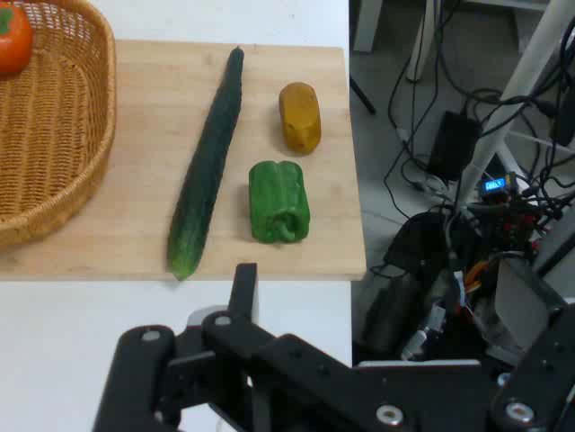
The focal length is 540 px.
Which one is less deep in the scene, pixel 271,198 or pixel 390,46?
pixel 271,198
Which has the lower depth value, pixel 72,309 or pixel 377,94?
pixel 72,309
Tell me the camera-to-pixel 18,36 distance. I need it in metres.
roughly 0.67 m
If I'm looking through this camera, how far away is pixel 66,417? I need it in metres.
roughly 0.47 m
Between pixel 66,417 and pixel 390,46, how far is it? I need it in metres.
roughly 1.83 m
